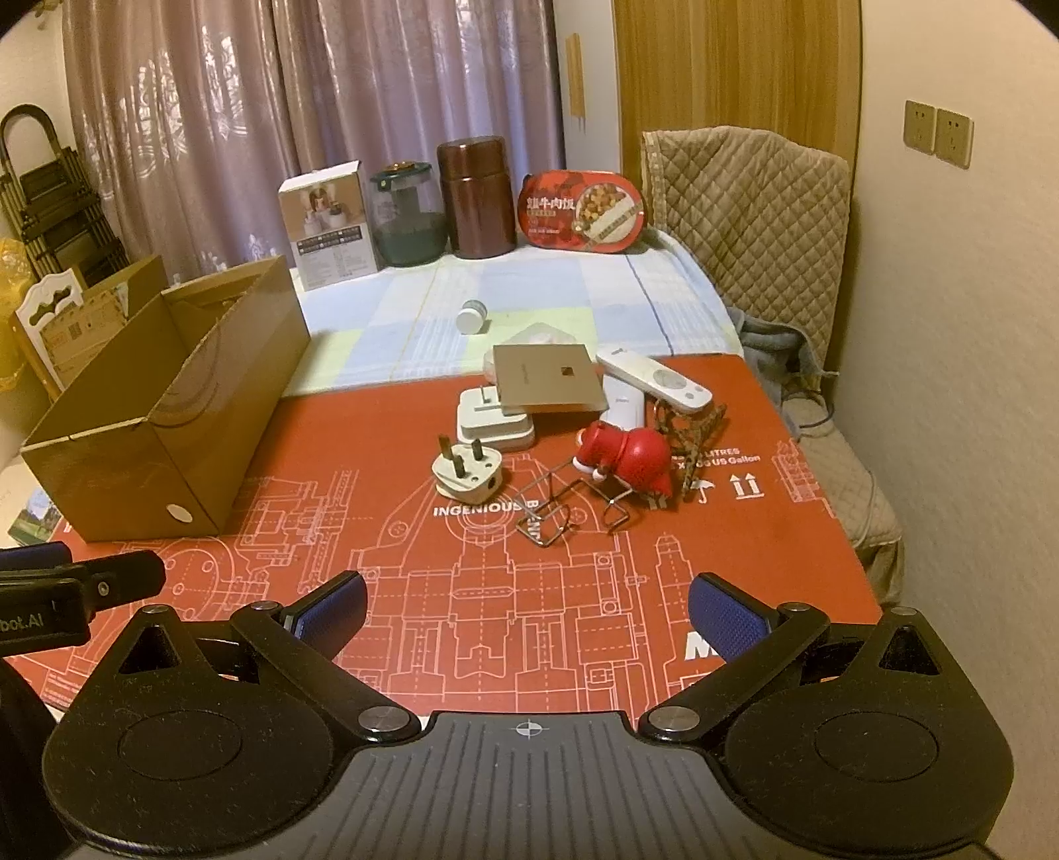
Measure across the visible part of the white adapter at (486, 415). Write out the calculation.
Physical span ≈ 6.8 cm
Edges: (456, 409), (534, 427)
Span in pixels = √((534 − 456)² + (427 − 409)²) = 80 px
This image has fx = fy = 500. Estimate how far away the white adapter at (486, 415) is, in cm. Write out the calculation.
Distance from the camera = focal length × physical span / span in pixels = 500 × 6.8 / 80 = 42.5 cm
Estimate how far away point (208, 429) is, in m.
0.360
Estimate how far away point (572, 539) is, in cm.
34.2
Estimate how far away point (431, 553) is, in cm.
34.4
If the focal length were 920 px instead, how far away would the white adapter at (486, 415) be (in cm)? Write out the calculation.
Distance from the camera = focal length × physical span / span in pixels = 920 × 6.8 / 80 = 78.2 cm
